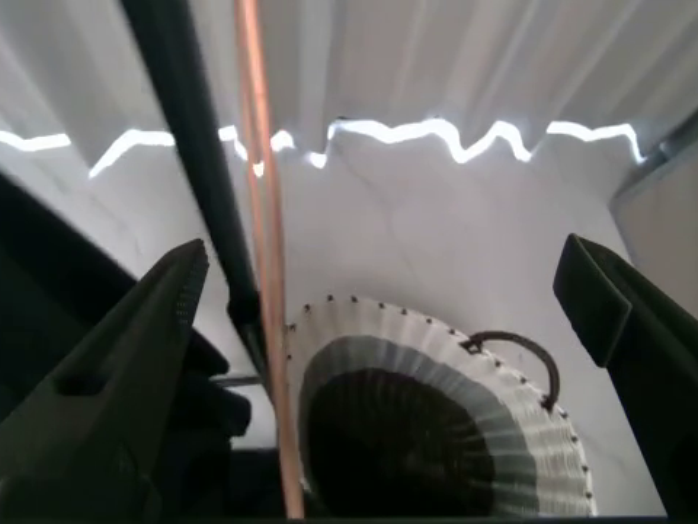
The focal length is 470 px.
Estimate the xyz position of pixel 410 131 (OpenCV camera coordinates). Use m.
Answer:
(0.184, -0.388, 1.398)

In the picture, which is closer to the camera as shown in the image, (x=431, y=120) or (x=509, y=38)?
(x=509, y=38)

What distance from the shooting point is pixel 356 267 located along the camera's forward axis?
1.243 metres

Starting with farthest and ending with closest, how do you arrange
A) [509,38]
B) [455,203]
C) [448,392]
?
[455,203] > [509,38] > [448,392]

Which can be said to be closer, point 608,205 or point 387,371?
point 387,371

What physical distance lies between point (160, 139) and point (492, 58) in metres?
0.887

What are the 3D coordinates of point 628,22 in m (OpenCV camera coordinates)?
(0.660, -0.564, 1.097)

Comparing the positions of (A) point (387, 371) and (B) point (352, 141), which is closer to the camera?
(A) point (387, 371)

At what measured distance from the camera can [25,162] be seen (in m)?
1.224

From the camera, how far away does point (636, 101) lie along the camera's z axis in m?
1.366

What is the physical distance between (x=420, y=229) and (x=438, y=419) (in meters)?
0.539

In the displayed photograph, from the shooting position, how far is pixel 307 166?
4.346 feet

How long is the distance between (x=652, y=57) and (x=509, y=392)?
1026 millimetres

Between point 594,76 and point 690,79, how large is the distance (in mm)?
267

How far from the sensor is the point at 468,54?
3.780ft

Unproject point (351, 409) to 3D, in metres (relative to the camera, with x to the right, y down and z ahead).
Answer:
(0.005, 0.296, 0.952)

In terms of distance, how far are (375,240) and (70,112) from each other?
2.649 ft

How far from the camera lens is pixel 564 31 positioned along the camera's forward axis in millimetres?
1098

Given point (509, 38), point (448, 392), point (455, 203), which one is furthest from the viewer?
point (455, 203)

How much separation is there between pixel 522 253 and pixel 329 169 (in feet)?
1.915

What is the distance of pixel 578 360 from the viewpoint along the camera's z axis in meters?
1.189

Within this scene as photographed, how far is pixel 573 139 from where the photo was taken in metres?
1.483

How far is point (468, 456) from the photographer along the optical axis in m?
0.916
